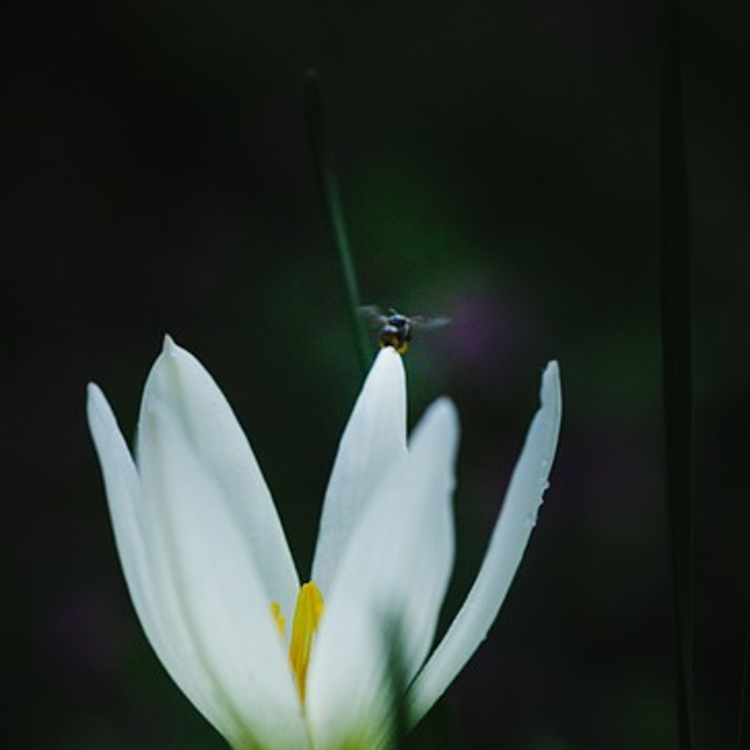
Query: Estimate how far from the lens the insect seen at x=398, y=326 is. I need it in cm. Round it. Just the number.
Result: 25
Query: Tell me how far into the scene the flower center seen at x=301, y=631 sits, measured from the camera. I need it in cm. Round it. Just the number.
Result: 24
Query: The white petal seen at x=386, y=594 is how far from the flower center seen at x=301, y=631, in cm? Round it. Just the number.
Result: 3
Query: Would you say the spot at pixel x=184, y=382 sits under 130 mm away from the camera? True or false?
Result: False
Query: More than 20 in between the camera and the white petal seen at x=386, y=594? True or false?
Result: False
